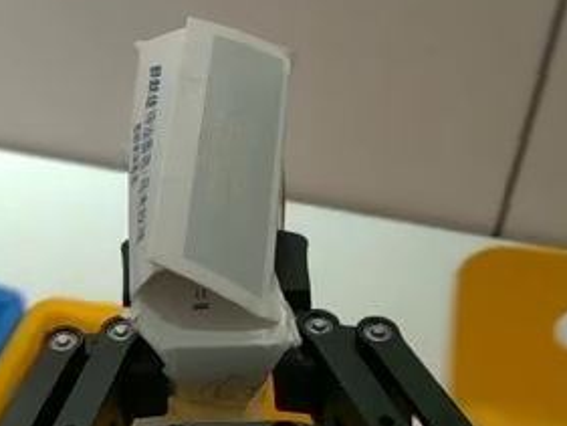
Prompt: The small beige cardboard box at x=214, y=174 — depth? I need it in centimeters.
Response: Around 15.1 centimeters.

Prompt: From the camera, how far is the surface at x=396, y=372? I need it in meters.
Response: Around 0.152 meters.

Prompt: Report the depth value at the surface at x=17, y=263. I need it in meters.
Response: Around 0.516 meters.

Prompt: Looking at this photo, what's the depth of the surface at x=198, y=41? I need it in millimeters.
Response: Around 155 millimeters.

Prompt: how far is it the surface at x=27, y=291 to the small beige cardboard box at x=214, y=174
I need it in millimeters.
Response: Around 381 millimeters.

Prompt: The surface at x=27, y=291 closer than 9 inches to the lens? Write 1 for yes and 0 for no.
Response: 0

